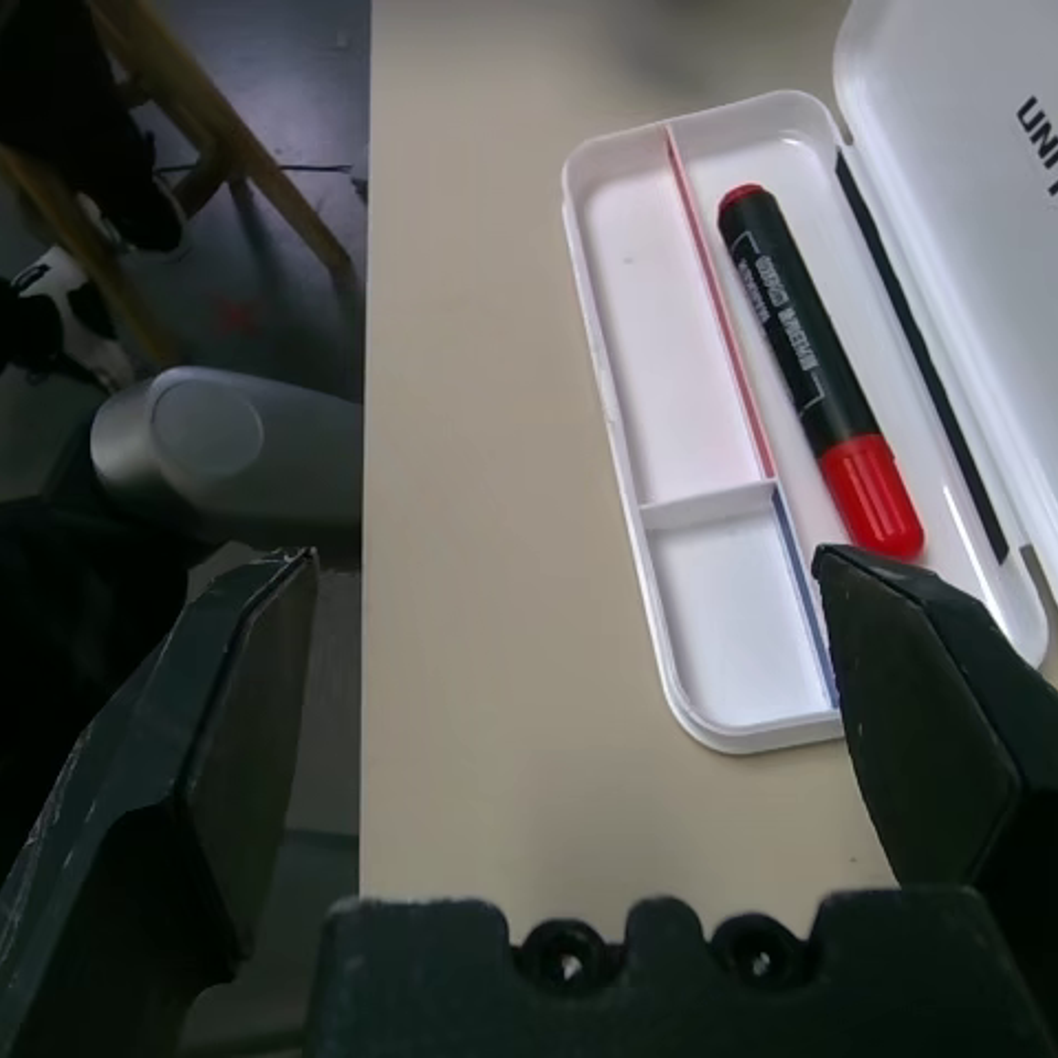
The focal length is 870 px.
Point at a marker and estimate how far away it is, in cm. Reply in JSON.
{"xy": [816, 397], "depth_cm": 22.5}
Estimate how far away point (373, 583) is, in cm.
24.6
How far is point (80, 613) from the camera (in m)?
0.366
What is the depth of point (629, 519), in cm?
23.1
